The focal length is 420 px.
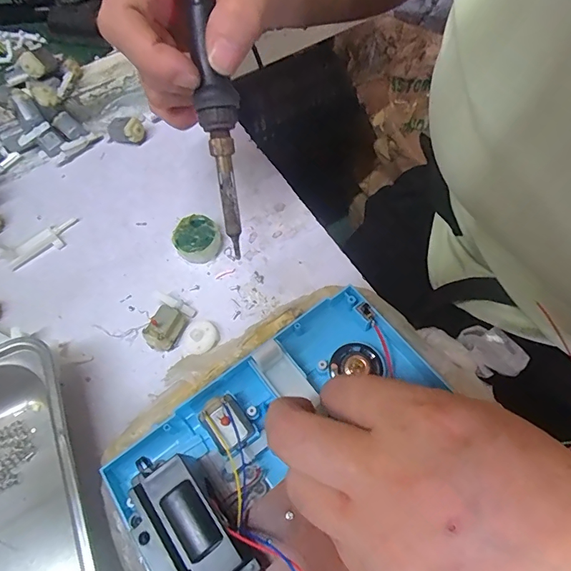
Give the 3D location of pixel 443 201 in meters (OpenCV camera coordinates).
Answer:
(0.134, -0.071, 0.356)

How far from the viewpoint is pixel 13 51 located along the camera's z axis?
0.42 metres

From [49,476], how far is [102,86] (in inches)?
12.92

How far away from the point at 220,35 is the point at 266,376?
166 mm

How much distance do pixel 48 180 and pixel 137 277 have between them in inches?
5.31

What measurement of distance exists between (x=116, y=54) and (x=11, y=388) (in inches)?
12.58

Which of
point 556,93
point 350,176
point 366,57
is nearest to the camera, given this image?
point 556,93

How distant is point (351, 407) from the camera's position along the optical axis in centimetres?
16.4

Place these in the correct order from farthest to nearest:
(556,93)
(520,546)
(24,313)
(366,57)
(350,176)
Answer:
(350,176) > (366,57) > (24,313) > (556,93) > (520,546)

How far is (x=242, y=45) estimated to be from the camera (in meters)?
0.19

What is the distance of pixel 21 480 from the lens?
0.24 m

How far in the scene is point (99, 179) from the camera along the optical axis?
1.155 ft

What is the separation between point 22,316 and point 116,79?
23.4cm

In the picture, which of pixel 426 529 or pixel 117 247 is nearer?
pixel 426 529

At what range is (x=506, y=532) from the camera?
13.3 cm

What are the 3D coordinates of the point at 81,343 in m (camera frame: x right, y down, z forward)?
(-0.137, 0.039, 0.283)

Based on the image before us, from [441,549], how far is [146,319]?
0.22 m

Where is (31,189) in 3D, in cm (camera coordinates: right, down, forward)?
(-21.2, -8.0, 35.1)

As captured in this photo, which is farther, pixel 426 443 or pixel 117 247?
pixel 117 247

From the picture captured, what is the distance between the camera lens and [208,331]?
0.907 feet

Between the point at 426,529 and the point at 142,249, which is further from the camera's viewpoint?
the point at 142,249

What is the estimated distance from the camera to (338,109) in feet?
3.27

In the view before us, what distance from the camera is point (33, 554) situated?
0.23 meters
